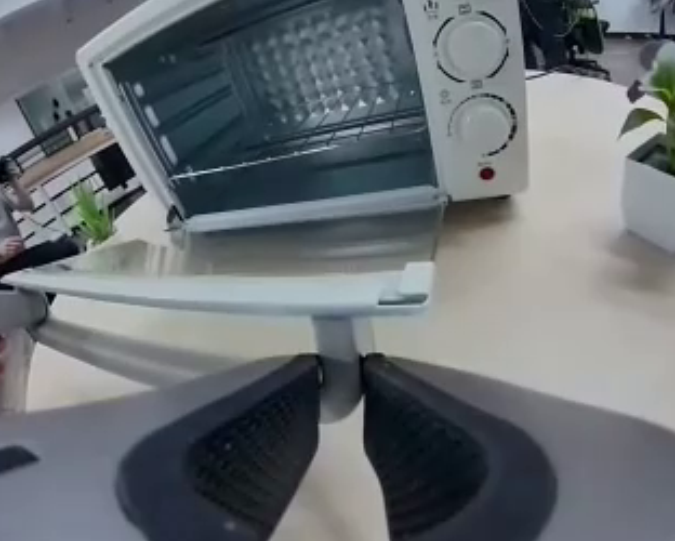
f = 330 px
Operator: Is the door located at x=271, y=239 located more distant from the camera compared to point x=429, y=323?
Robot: yes
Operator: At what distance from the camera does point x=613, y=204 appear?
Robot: about 23.9 cm
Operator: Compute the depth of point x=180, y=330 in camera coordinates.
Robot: about 27.7 cm
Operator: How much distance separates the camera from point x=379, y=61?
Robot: about 41.0 cm
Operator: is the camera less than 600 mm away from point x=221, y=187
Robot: yes
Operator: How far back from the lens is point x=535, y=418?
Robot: about 7.0 cm
